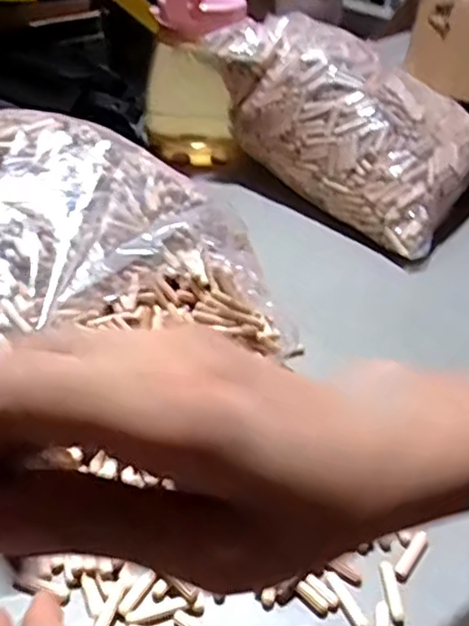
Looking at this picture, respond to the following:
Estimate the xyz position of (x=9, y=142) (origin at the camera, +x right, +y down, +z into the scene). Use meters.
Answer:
(-0.155, -0.117, 0.444)

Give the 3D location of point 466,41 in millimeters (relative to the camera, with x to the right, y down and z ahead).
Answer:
(286, -334, 789)

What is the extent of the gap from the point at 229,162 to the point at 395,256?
0.803 ft

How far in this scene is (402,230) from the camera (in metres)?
0.56

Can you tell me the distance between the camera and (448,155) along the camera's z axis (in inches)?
24.10

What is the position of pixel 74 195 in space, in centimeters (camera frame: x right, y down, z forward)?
(-10.8, -7.9, 43.6)

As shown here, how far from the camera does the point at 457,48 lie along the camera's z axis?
81.4 centimetres

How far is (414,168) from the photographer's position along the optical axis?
0.58 meters

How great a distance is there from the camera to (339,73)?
616 mm

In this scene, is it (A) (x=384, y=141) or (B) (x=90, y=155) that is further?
(A) (x=384, y=141)

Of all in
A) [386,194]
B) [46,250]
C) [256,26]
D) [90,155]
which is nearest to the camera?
[46,250]

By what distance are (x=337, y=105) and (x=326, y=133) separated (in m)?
0.03

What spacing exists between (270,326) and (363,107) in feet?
0.90

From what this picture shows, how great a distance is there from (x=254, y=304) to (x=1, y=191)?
0.607ft

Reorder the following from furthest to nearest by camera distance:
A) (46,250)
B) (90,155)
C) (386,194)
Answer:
(386,194) → (90,155) → (46,250)

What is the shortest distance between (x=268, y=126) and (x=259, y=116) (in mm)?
16

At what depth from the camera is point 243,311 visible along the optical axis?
43.9 cm

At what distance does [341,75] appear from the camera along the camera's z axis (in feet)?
2.02

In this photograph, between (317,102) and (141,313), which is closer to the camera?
(141,313)

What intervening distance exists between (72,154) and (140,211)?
0.06 m

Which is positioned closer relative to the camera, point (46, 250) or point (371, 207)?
point (46, 250)

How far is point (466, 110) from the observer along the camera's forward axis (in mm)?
690

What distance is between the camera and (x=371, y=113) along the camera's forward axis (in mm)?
604
